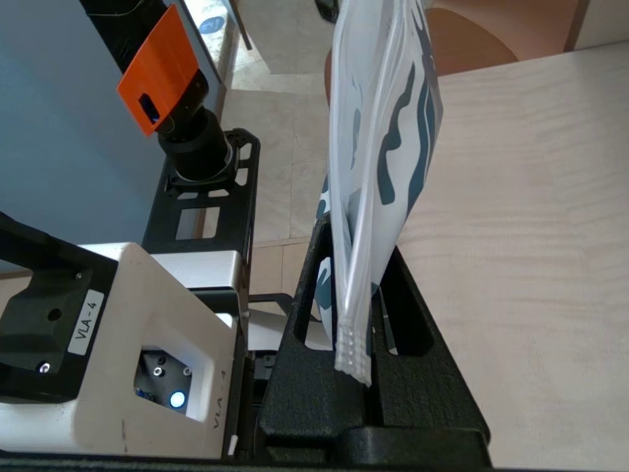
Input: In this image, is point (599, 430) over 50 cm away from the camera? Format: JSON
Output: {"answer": false}
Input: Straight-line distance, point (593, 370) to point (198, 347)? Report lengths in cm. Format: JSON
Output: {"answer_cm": 32.4}
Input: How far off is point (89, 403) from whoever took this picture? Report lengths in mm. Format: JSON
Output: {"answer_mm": 249}
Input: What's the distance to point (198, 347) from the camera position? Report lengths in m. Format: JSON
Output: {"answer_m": 0.411}
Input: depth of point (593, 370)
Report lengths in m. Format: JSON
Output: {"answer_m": 0.256}
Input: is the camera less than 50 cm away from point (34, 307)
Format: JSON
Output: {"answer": true}
